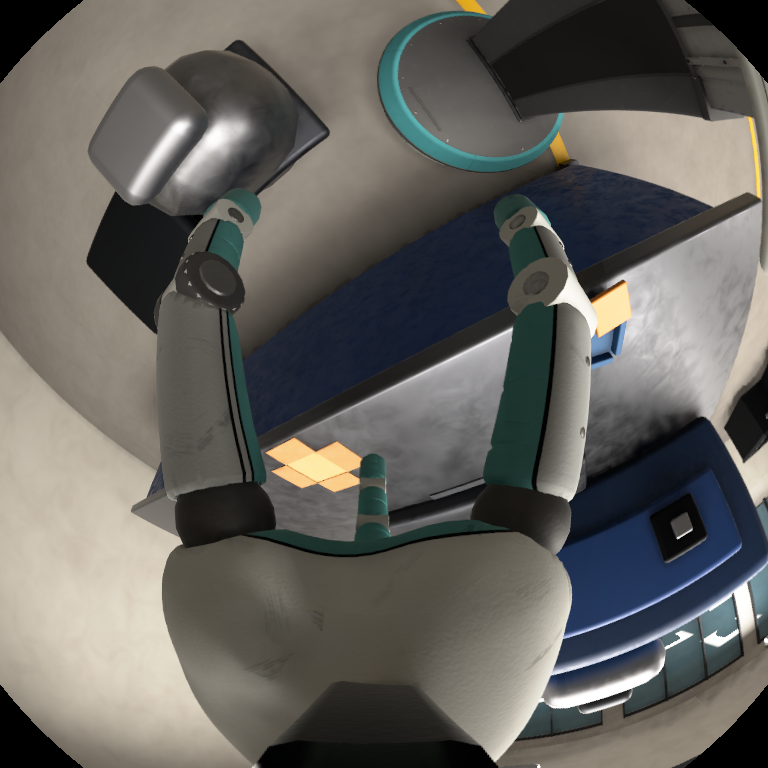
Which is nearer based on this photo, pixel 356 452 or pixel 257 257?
pixel 356 452

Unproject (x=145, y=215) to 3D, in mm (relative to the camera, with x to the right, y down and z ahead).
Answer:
(-655, -463, 522)

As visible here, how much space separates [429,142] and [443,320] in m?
0.58

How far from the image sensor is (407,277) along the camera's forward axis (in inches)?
32.38

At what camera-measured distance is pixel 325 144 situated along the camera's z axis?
0.81 meters

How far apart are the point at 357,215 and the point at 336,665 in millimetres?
1209

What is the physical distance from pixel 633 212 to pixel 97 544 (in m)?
3.94

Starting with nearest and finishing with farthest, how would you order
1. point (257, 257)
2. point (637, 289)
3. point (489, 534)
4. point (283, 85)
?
point (489, 534)
point (637, 289)
point (283, 85)
point (257, 257)

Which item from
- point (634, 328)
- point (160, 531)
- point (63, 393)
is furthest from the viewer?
point (160, 531)

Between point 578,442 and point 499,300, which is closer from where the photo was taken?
point 578,442

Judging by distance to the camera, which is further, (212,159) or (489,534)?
(212,159)

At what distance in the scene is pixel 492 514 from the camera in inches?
1.69

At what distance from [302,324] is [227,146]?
771mm

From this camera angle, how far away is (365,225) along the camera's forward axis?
1.04 metres

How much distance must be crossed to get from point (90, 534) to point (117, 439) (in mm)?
1045

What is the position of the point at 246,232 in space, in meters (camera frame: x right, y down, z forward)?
(-0.042, -0.046, 0.075)

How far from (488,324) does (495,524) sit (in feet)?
1.37

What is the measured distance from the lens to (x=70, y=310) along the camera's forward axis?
111.8 cm

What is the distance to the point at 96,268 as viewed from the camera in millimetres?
588

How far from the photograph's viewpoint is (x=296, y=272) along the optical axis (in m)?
1.17

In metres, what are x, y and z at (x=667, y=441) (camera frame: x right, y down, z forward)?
(0.918, 0.186, 0.623)

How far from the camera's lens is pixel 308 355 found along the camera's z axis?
0.88 m

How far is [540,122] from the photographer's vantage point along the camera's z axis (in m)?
0.54
